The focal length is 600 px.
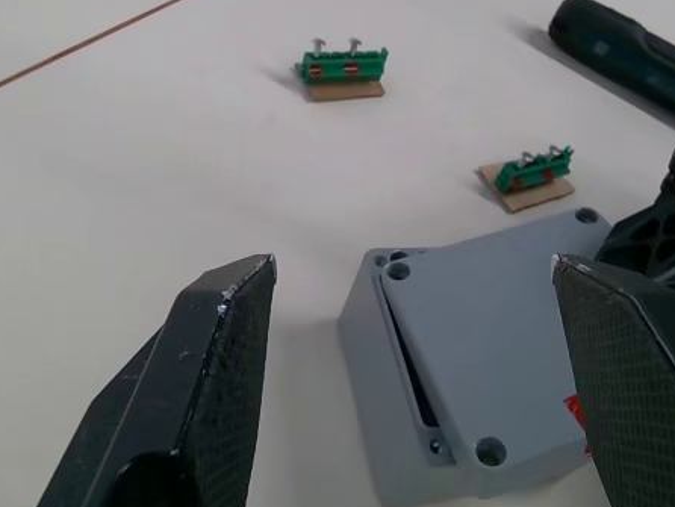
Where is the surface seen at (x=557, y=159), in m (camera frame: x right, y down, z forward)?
(0.111, -0.047, 0.294)

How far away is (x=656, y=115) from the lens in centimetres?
39.3

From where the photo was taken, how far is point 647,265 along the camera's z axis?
167 millimetres

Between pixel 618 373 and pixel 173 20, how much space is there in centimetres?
30.7

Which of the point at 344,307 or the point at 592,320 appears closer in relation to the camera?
the point at 592,320

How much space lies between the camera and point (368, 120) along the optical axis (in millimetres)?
308

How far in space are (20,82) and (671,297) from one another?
27.2 cm

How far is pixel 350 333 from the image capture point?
0.686 feet

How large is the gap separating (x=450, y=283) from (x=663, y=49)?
1.001 feet

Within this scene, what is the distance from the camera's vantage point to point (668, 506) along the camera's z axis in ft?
0.21

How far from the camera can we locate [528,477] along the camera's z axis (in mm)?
150

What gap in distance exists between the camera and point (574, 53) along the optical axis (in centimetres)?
39.8

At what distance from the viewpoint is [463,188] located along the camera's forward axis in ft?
0.97

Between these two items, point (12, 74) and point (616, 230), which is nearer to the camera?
point (616, 230)

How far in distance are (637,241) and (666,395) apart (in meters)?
0.12

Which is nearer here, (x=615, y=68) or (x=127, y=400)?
(x=127, y=400)

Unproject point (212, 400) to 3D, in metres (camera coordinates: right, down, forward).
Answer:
(-0.013, 0.016, 0.065)

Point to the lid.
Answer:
(498, 357)
